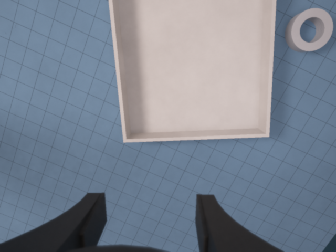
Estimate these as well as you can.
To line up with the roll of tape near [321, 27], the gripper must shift right.
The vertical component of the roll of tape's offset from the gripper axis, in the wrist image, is 11.4 centimetres up.
